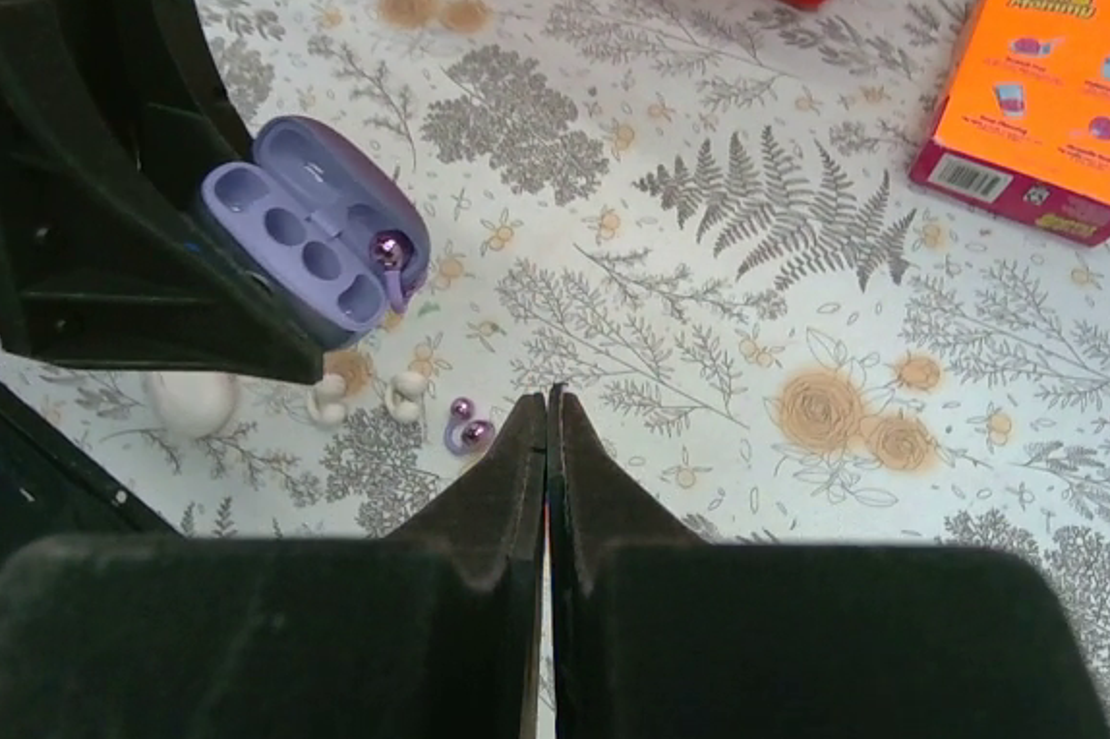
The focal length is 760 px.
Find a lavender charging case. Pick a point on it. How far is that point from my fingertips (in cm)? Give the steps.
Where the fingertips would meet: at (548, 412), depth ≈ 14.9 cm
Lavender charging case: at (298, 213), depth ≈ 22.6 cm
Forward = object depth − fingertip depth = 22.6 − 14.9 = 7.7 cm
Right of the fingertips ≈ -7.5 cm
Down from the fingertips ≈ -4.9 cm
Straight-line distance = √(forward² + right² + down²) = √(7.7² + (-7.5)² + (-4.9)²) = 11.8 cm
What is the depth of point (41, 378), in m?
0.43
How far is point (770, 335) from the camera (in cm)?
40.5
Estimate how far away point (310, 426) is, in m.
0.41
